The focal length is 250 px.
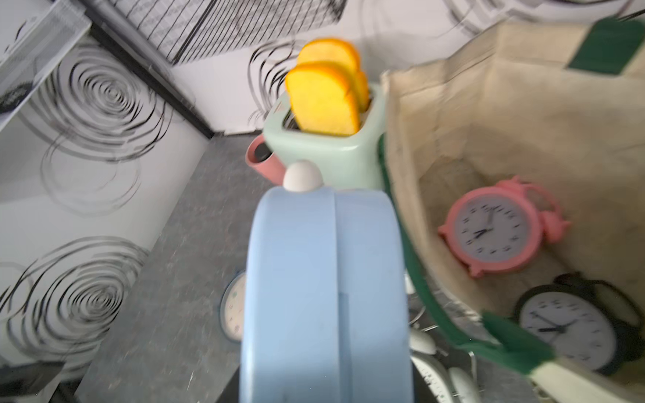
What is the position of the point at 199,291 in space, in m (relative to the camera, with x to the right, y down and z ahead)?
(-0.275, 0.188, 0.549)

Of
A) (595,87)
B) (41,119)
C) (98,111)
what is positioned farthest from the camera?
(98,111)

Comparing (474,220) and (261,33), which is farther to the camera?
(261,33)

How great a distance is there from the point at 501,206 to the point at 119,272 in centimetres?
89.9

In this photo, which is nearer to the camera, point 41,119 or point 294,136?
point 294,136

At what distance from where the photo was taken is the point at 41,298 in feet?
1.855

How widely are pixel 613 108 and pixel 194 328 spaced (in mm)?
693

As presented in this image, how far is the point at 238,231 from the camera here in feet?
1.901

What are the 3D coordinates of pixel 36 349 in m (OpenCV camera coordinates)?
(-0.659, 0.318, 0.565)

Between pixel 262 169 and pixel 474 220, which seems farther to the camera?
pixel 262 169

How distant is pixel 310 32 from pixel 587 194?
47.2cm

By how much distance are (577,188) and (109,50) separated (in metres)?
0.963

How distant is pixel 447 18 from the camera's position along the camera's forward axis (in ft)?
1.194

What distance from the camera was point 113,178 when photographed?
658mm

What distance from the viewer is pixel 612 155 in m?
0.258

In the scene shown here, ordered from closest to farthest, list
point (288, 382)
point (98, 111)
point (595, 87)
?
point (288, 382)
point (595, 87)
point (98, 111)

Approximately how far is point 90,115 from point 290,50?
0.523m

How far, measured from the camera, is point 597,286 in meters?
0.275

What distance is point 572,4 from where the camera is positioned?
0.995 feet

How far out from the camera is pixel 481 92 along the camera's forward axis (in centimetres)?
29.8

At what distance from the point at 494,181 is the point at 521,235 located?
109 mm

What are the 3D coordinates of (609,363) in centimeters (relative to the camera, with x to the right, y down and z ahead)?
(27.4, 14.5, 23.0)

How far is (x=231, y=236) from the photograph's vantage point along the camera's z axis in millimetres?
583
